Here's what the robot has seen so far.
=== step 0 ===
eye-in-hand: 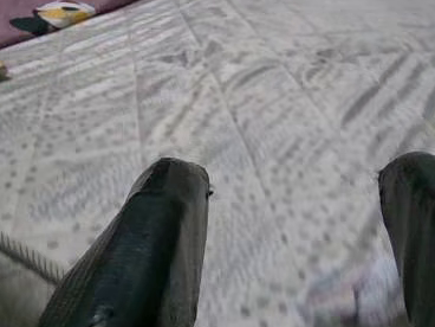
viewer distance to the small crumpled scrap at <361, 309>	25.0 cm.
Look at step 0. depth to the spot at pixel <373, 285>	25.7 cm.
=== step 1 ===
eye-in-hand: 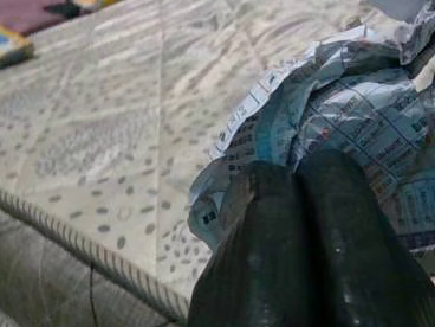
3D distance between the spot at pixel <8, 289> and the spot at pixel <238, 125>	24.5 cm.
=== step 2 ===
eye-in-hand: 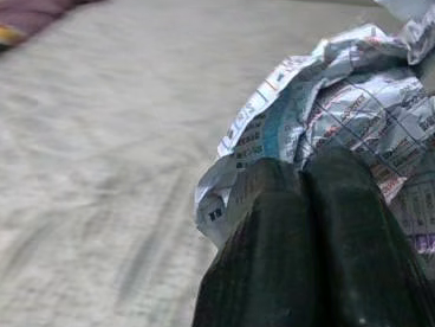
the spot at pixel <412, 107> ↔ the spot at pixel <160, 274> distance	49.2 cm.
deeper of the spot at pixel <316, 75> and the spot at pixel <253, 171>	The spot at pixel <316, 75>.
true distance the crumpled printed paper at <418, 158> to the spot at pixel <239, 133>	4.4 cm.
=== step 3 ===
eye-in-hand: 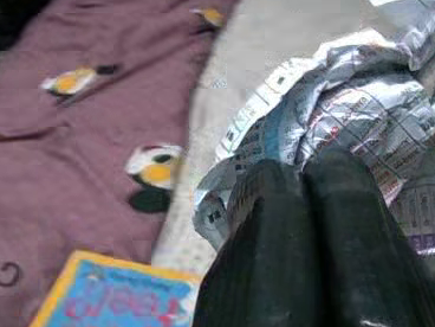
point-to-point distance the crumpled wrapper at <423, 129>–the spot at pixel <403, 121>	0.6 cm.
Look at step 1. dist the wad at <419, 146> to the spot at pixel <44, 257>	24.3 cm.
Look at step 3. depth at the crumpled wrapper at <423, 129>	11.7 cm.
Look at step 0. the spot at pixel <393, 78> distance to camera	58.7 cm.
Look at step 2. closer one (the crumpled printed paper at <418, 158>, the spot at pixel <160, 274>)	The crumpled printed paper at <418, 158>.
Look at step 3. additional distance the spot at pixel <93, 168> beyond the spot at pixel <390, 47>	54.4 cm.
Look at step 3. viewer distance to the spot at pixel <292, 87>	12.2 cm.
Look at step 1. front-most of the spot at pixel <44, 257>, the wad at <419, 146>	The wad at <419, 146>.
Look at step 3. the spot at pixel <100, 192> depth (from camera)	62.7 cm.
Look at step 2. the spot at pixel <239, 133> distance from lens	12.0 cm.
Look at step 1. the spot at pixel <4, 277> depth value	30.8 cm.
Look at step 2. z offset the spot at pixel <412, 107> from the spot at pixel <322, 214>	3.4 cm.
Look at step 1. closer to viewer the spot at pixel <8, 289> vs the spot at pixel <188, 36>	The spot at pixel <8, 289>.
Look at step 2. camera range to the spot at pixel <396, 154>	10.9 cm.
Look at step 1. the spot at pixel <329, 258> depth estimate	6.6 cm.
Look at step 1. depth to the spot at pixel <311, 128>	10.8 cm.
